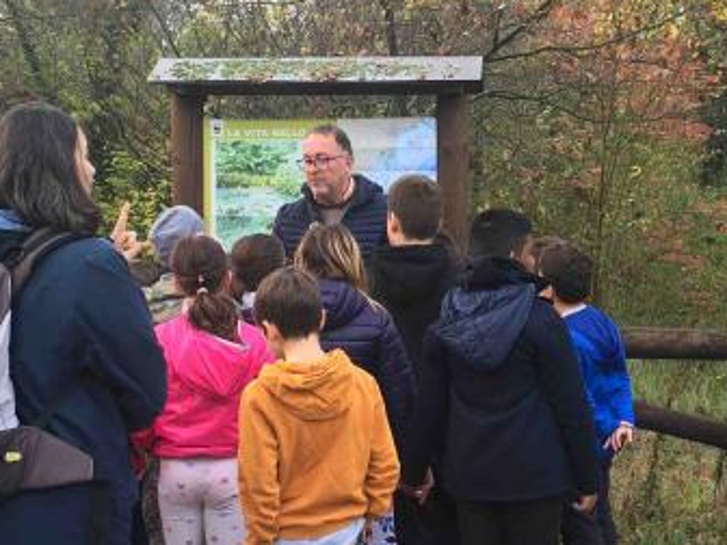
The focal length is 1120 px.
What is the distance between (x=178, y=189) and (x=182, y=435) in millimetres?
1873

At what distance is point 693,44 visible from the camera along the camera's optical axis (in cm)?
1075

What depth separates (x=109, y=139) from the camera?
1059 centimetres

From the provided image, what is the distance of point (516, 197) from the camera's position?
9.60 meters

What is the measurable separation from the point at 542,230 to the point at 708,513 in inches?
200

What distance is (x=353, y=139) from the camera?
5.08 meters

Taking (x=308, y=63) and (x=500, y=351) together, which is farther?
(x=308, y=63)

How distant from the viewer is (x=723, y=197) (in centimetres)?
1499

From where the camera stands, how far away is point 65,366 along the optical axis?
8.59 ft

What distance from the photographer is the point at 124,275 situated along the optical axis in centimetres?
268

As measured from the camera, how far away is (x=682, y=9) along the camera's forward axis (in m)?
8.56

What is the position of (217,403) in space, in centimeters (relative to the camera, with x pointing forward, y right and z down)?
(354, -47, 42)

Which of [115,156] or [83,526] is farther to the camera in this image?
[115,156]

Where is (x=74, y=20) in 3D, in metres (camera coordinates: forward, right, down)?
(11.19, -2.87, -2.49)

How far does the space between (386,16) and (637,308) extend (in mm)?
4701

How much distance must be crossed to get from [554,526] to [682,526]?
6.32 feet

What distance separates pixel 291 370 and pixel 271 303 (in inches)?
7.9

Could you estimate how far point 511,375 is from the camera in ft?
12.1

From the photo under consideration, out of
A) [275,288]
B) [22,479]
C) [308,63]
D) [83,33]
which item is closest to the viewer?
[22,479]

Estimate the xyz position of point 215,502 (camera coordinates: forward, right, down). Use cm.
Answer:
(358, -48, 75)

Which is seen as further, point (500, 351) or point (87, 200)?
point (500, 351)

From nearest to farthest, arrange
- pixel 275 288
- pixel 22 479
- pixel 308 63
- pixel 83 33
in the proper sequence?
pixel 22 479, pixel 275 288, pixel 308 63, pixel 83 33

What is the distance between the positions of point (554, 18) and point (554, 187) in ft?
6.61
